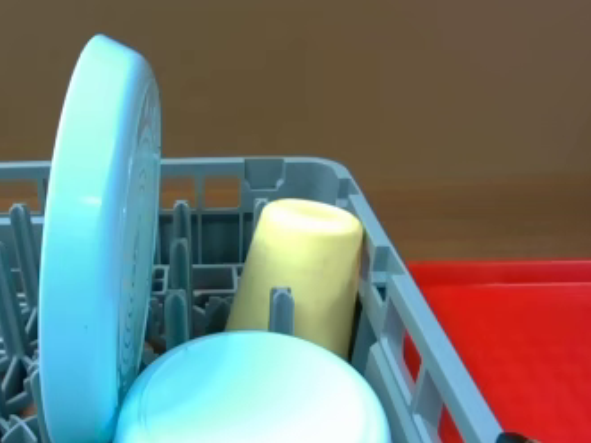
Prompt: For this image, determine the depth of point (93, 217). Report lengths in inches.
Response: 6.8in

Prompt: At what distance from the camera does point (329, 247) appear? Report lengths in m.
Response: 0.306m

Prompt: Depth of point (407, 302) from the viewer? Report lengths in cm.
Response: 25.7cm

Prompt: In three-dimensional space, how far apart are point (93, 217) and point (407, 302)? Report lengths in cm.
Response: 14.3cm

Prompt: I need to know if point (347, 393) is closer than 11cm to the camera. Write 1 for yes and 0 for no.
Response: 0

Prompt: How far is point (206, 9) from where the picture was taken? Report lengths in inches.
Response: 21.5in

